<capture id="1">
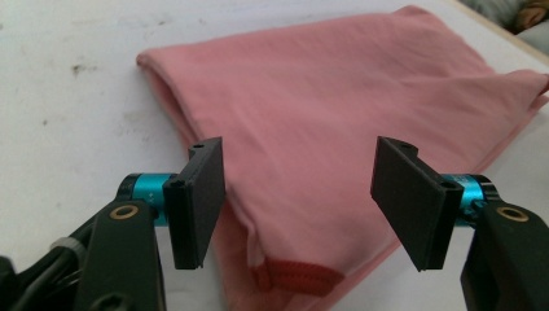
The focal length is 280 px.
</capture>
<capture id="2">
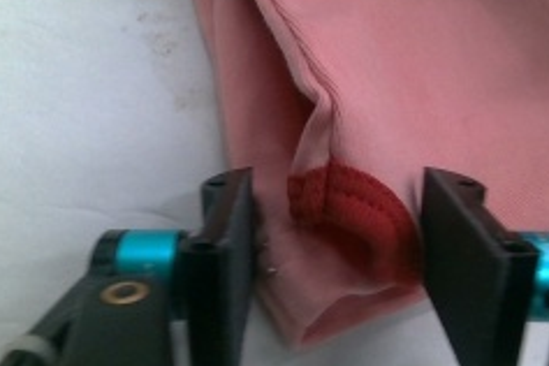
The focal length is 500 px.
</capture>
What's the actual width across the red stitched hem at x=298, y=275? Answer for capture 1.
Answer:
approx. 1 cm
